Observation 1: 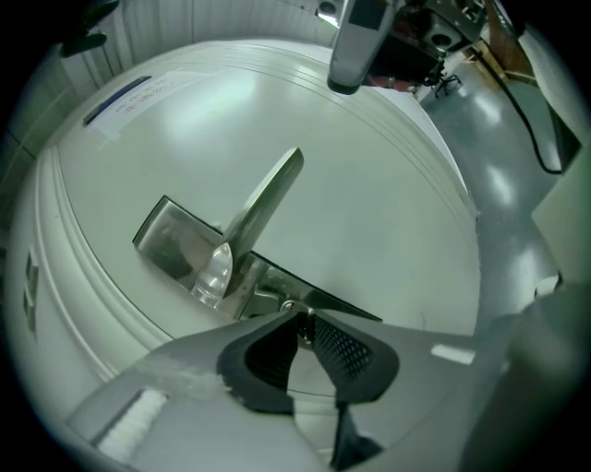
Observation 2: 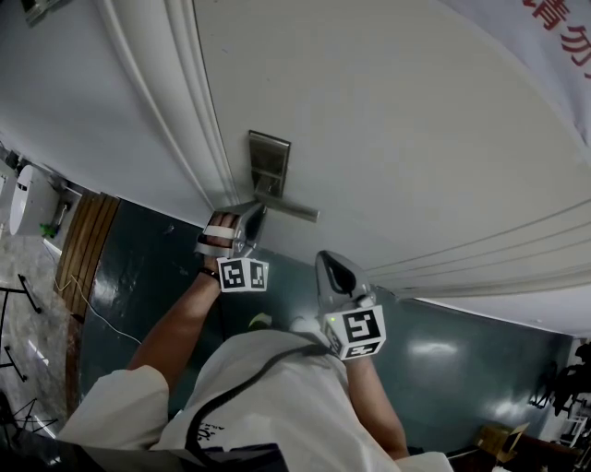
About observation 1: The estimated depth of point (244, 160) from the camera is 0.163 m.
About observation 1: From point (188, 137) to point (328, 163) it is 0.218 m.
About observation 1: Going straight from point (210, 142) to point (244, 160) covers 0.064 m.
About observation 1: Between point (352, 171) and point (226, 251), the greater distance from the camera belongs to point (352, 171).
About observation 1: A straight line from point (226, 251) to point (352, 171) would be 0.223 m long.
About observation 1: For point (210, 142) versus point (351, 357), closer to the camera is point (351, 357).
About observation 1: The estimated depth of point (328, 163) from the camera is 0.199 m.
